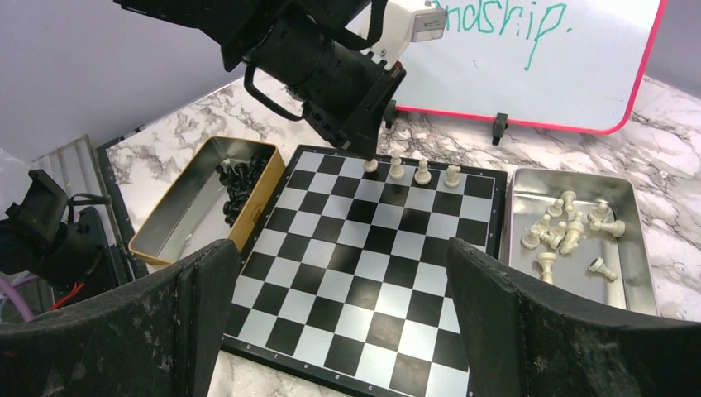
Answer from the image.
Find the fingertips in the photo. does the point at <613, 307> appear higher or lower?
lower

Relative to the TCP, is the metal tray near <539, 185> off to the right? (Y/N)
Y

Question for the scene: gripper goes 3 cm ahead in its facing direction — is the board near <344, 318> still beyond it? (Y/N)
Y

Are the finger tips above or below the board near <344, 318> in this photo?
above

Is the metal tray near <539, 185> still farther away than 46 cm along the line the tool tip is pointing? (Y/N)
N

